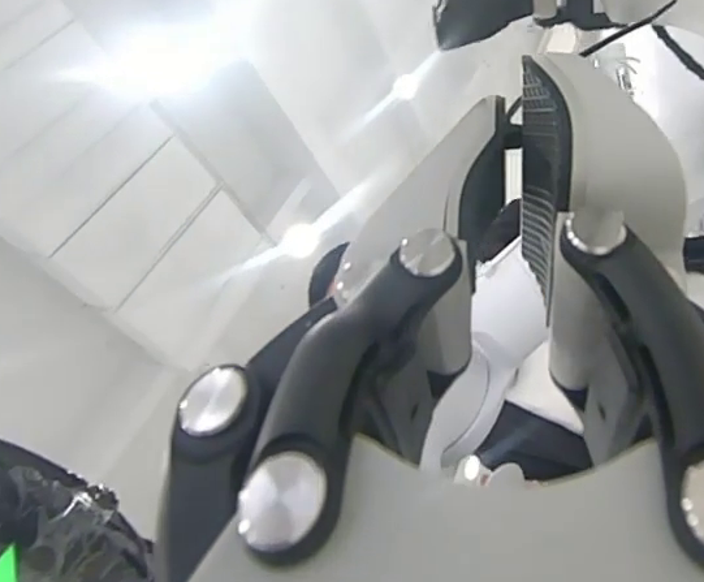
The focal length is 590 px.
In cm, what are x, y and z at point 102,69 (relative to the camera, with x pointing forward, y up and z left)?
(312.3, 112.5, 124.0)

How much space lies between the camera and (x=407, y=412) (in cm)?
9.4

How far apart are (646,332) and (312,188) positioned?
4.273 metres

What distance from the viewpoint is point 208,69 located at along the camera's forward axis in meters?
3.517

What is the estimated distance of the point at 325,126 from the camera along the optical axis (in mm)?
4100

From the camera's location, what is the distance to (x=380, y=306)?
86mm

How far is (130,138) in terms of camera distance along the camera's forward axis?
10.922ft

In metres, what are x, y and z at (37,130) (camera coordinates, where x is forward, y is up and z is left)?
(3.045, 0.783, 1.417)

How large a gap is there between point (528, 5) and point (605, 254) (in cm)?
14.7

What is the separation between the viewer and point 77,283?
3.417 m

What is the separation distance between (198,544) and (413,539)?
0.074 feet

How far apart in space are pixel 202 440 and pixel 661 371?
0.054 meters

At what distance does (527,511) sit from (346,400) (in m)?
0.024

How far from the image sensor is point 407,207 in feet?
0.333

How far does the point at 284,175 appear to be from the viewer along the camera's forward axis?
420.1 centimetres

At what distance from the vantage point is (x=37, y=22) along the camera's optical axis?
9.453ft

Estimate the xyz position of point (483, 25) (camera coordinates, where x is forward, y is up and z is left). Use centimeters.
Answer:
(18.7, 9.1, -4.3)

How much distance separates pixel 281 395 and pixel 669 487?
45 millimetres
